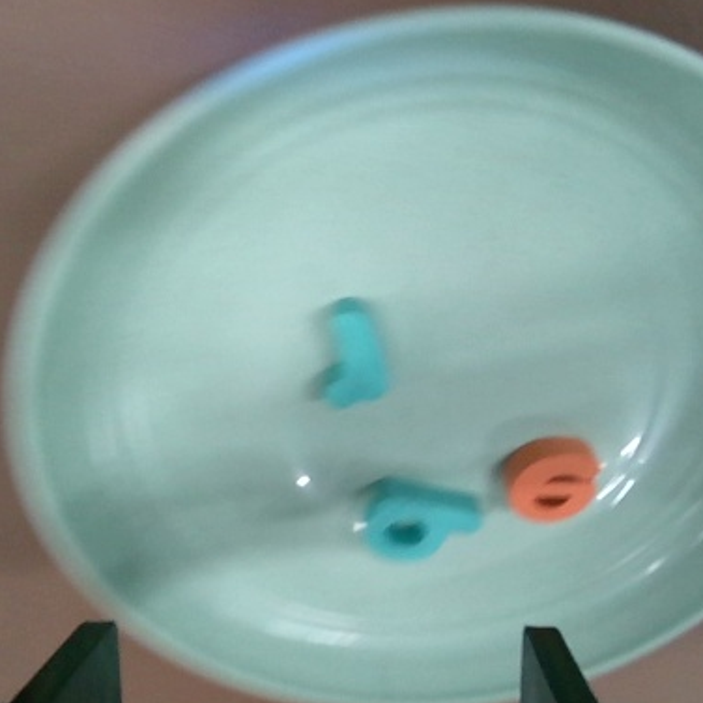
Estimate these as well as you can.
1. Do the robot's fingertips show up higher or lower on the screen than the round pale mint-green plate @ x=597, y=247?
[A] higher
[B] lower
B
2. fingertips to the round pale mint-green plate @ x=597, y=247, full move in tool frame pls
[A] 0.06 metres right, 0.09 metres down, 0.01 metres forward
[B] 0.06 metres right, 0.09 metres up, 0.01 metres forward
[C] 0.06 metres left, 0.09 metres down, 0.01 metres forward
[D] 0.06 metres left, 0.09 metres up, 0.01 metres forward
B
